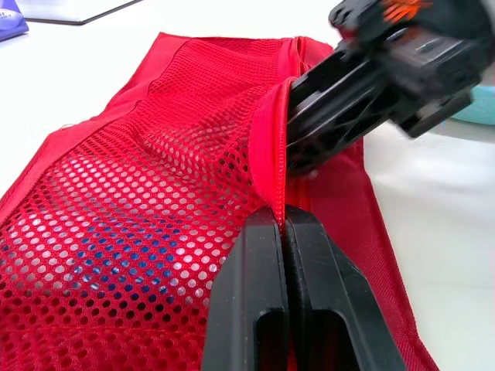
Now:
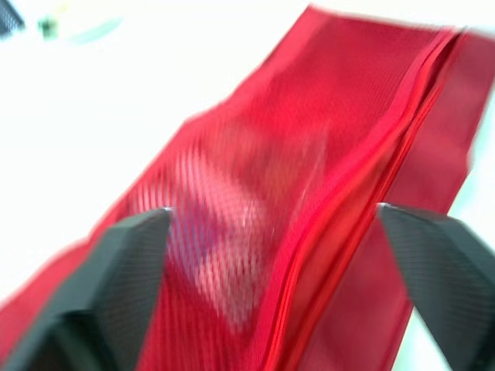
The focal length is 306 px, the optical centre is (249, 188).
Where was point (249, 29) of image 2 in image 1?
[52, 115]
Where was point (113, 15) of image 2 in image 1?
out of view
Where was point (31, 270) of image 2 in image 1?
out of view
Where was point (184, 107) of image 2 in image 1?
out of view
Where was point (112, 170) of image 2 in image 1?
out of view
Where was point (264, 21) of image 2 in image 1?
[79, 102]
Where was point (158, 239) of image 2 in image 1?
on the gripper
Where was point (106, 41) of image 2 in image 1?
out of view
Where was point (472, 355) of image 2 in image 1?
on the gripper
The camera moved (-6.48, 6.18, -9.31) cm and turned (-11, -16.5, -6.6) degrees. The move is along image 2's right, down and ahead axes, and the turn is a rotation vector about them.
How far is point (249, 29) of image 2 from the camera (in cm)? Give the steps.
Match in image 1: (52, 115)
Lens distortion: small
Corrected for the turn = (52, 115) rotated by (11, 16.5, 6.6) degrees = (163, 46)
Shift in x = 163 - 249 = -86 px
Pixels from centre = 163 - 249 = -86 px
Depth = (focal length * move right - pixels from centre * move ahead) / shift = (306 * (-6.48) - (-86) * (-9.31)) / (-86) = (-1982.88 - 800.66) / (-86) = -2783.54 / (-86) = 32.4 cm
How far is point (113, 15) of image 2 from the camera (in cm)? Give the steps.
Match in image 1: out of view, so can't triangulate
Depth by eye ≈ 37.1 cm
